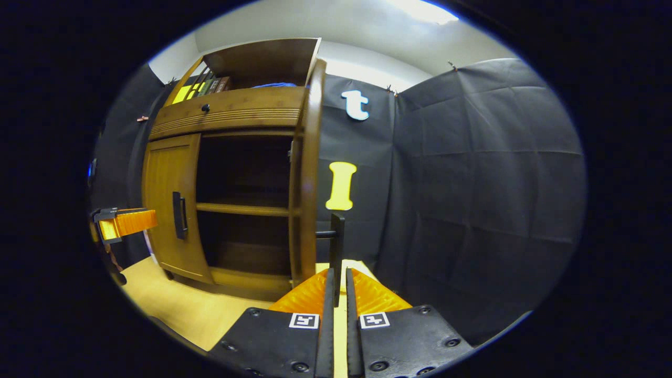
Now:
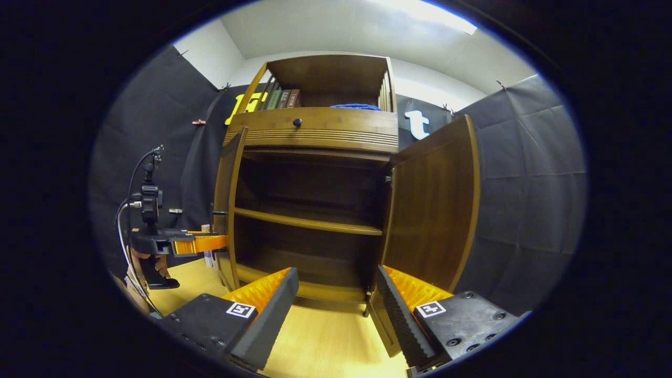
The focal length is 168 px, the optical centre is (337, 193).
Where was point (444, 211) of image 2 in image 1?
[301, 179]
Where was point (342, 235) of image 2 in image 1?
[271, 222]
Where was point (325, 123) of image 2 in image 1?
[231, 105]
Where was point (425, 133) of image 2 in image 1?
[363, 112]
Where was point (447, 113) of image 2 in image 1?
[390, 94]
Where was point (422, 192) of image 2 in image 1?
[297, 161]
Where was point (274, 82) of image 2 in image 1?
[208, 72]
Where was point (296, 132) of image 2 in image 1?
[205, 116]
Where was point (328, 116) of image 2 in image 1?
[235, 97]
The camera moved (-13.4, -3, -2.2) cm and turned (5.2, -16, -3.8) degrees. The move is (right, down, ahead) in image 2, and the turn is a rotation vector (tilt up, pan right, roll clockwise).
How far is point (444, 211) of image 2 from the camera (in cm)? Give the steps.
Same point in image 1: (301, 179)
Lens distortion: too large to triangulate
Depth: about 19.3 cm
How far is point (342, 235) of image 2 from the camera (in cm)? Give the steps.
Same point in image 1: (271, 222)
Lens distortion: too large to triangulate
Depth: about 82.2 cm
